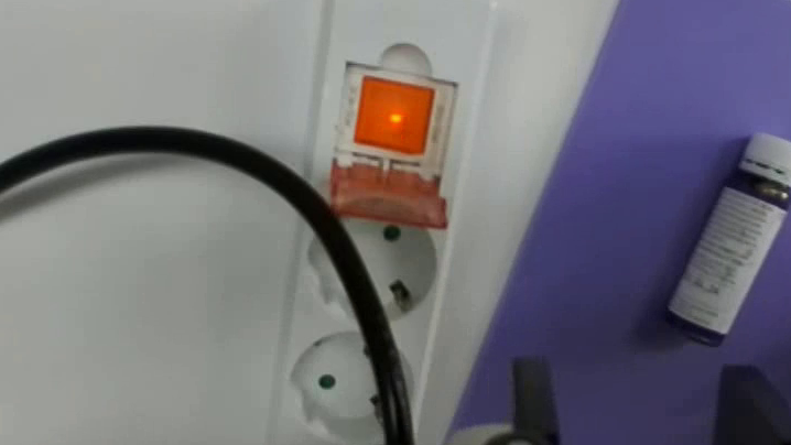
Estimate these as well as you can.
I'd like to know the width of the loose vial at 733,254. Probably around 1.0 inches.
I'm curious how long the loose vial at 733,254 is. About 3.0 inches, I think.
